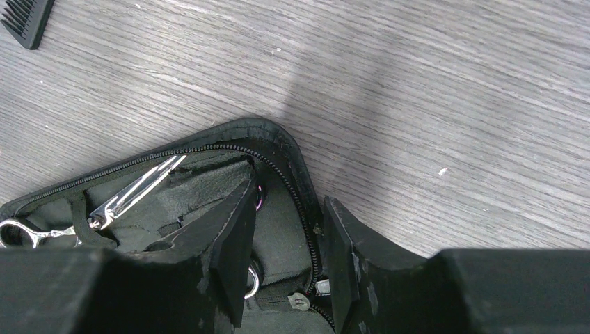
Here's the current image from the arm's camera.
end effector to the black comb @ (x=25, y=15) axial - 8.0 cm.
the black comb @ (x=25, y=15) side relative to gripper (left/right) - Left.
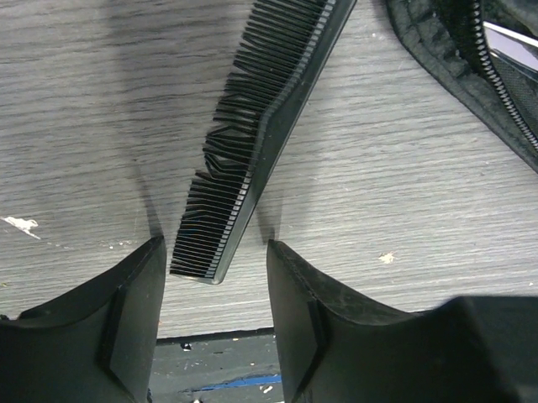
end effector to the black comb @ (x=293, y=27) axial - 1.3 cm.
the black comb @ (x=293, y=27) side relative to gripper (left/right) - Right.
